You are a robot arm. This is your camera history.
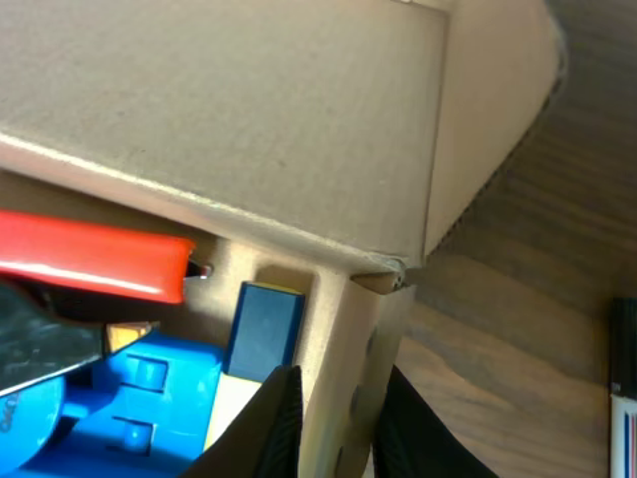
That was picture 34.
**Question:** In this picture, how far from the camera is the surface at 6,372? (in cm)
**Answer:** 12.8 cm

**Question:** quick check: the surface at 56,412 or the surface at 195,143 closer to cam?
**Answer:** The surface at 195,143

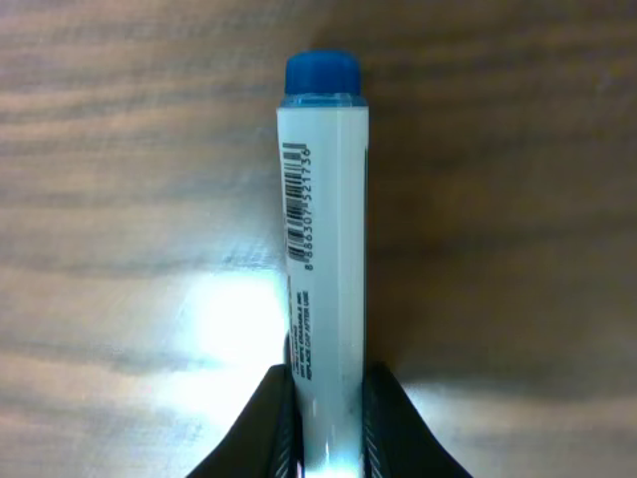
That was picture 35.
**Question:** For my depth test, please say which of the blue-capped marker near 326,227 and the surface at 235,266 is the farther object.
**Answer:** The surface at 235,266

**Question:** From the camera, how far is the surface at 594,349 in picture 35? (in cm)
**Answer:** 8.8 cm

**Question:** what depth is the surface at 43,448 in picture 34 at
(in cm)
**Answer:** 14.2 cm

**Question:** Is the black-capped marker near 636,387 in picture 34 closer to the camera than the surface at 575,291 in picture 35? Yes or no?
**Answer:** No

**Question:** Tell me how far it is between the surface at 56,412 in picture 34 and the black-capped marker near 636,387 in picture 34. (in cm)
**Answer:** 20.5 cm

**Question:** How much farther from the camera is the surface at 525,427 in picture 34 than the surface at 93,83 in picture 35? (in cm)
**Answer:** 7.9 cm

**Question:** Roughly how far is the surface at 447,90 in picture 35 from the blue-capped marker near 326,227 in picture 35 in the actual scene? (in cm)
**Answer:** 3.4 cm

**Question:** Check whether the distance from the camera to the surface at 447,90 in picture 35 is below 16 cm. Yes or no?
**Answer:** Yes

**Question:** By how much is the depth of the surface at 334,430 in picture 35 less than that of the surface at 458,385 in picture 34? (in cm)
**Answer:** 8.8 cm

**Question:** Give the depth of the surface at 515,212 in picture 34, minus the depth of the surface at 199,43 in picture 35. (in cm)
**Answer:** 9.3 cm

